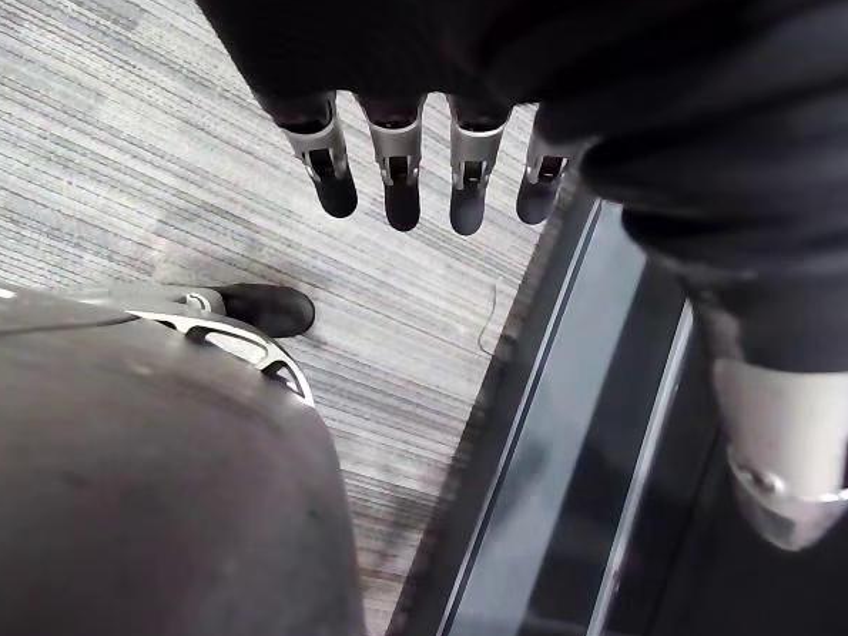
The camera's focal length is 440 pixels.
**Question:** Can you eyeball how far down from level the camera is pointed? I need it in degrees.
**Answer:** 73

